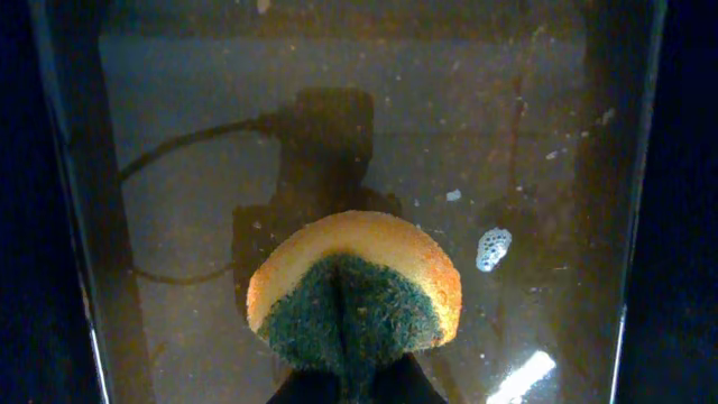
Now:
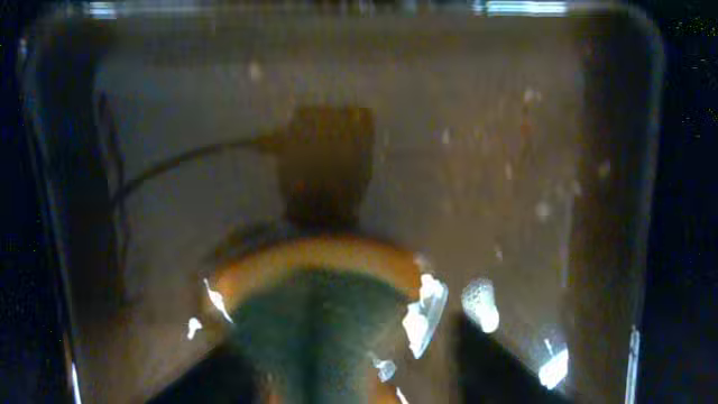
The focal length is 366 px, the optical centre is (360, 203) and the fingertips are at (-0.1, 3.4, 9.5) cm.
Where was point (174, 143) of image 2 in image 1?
[179, 122]
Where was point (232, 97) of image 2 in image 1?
[234, 76]
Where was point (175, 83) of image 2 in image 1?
[178, 61]
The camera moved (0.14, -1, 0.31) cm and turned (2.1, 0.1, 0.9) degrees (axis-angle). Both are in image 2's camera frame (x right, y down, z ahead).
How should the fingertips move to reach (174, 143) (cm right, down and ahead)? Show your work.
In image 1: (179, 122)
Lens distortion: small
With the camera's turn undone = (179, 122) rotated by (-2.1, -0.1, -0.9) degrees = (178, 139)
Parallax in x = 178 - 174 = 4 px, too small to triangulate
Estimated depth: about 9.8 cm
Right of the camera = (x - centre x) * depth / focal length = (174 - 360) * 9.8 / 366 = -5.0 cm
Down from the camera = (y - centre y) * depth / focal length = (143 - 203) * 9.8 / 366 = -1.6 cm
From the fingertips = (right, down, depth) - fingertips = (-5.0, -1.6, 9.8) - (-0.1, 3.4, 9.5) = (-4.9, -5.0, 0.3) cm
If I closed now, would that point be between the fingertips? no
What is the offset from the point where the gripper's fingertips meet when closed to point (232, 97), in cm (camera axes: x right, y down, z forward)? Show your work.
In image 1: (234, 76)
Lens distortion: small
With the camera's turn undone = (234, 76) rotated by (-2.1, -0.1, -0.9) degrees = (233, 93)
Parallax in y = 93 - 97 = -4 px, too small to triangulate
Estimated depth: about 9.8 cm
Right of the camera = (x - centre x) * depth / focal length = (232 - 360) * 9.8 / 366 = -3.4 cm
Down from the camera = (y - centre y) * depth / focal length = (97 - 203) * 9.8 / 366 = -2.8 cm
From the fingertips = (right, down, depth) - fingertips = (-3.4, -2.8, 9.8) - (-0.1, 3.4, 9.5) = (-3.3, -6.2, 0.3) cm
If I closed now, would that point be between the fingertips? no
